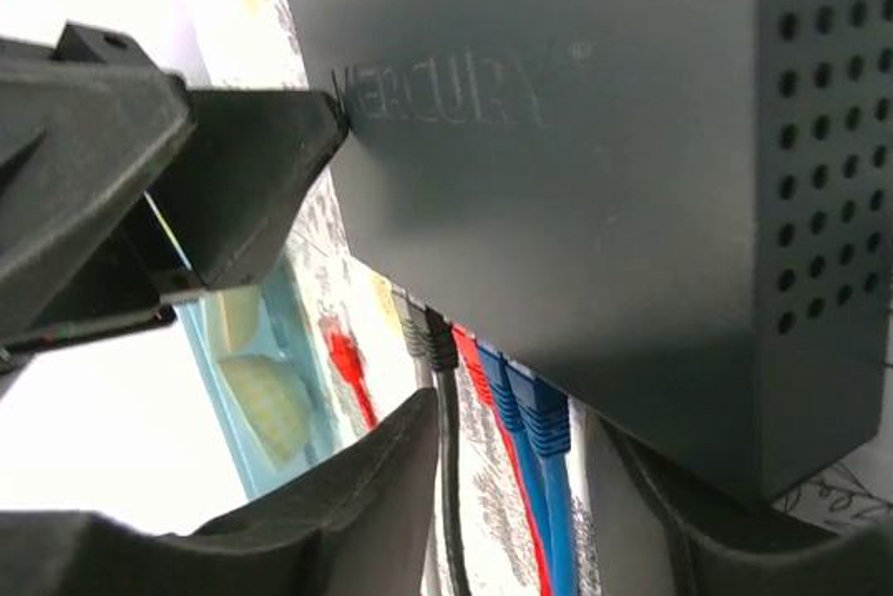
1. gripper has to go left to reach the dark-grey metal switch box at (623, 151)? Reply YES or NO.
NO
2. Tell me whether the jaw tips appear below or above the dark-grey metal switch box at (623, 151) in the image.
below
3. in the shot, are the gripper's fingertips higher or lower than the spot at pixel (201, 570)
higher
